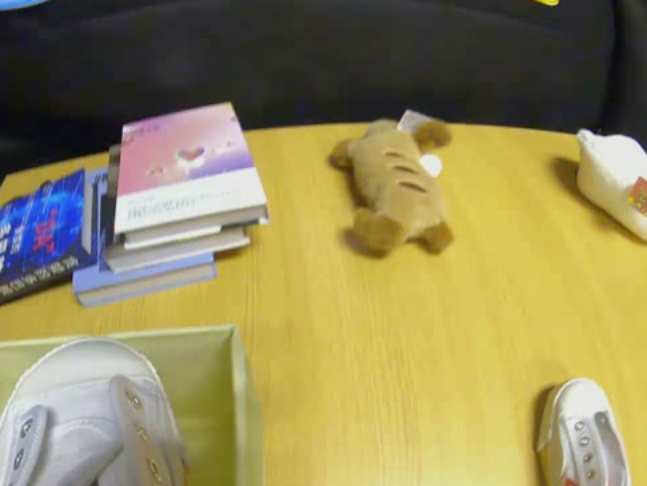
Give the 3D distance separating the dark blue book near column 16, row 246 and pixel column 475, row 234.
0.551 metres
Would you say pixel column 283, row 108 sits under 0.4 metres away from the camera?
no
How far is the brown plush toy near column 396, row 186 to the tabletop near column 370, row 386?
0.245 metres
